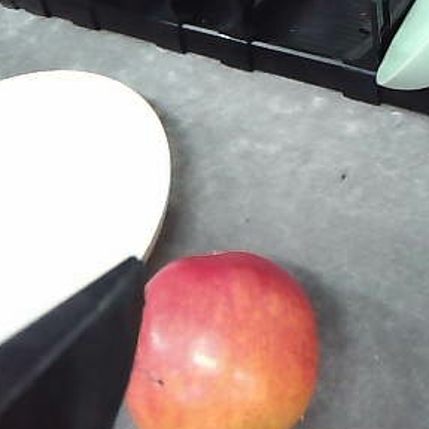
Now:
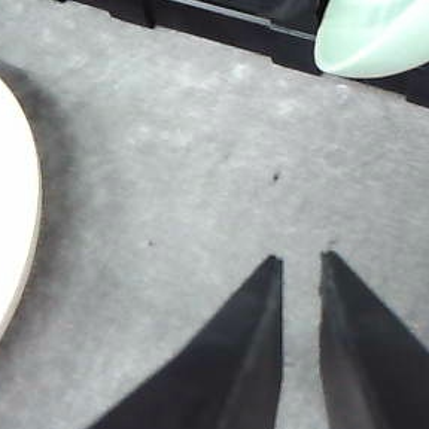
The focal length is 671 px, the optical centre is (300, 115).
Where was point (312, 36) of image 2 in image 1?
[374, 72]
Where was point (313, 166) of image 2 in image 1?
[372, 168]
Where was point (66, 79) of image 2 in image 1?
[185, 107]
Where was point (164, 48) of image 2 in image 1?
[260, 85]
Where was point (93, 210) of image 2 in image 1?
[204, 197]
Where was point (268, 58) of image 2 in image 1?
[340, 93]
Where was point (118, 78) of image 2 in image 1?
[224, 106]
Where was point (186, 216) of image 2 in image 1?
[275, 202]
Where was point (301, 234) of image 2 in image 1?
[362, 216]
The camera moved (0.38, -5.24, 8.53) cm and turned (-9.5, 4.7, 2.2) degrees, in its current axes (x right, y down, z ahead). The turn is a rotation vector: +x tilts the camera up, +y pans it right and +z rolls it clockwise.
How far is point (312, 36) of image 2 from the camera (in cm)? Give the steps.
Same point in image 1: (374, 72)
Lens distortion: small
Without the rotation = (374, 72) rotated by (9.5, -4.7, -2.2) degrees = (316, -43)
Shift in y = -43 − 36 = -79 px
Pixels from centre = -43 − 115 = -158 px
Depth = (focal length × move down − pixels from centre × move ahead) ÷ shift = (671 × (-5.24) − (-158) × 8.53) ÷ (-79) = (-3516.04 − (-1347.74)) ÷ (-79) = -2168.3 ÷ (-79) = 27.4 cm
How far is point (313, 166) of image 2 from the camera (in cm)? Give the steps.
Same point in image 1: (372, 168)
Lens distortion: small
Without the rotation = (372, 168) rotated by (9.5, -4.7, -2.2) degrees = (316, 55)
Shift in y = 55 − 166 = -111 px
Pixels from centre = 55 − 115 = -60 px
Depth = (focal length × move down − pixels from centre × move ahead) ÷ shift = (671 × (-5.24) − (-60) × 8.53) ÷ (-111) = (-3516.04 − (-511.8)) ÷ (-111) = -3004.24 ÷ (-111) = 27.1 cm
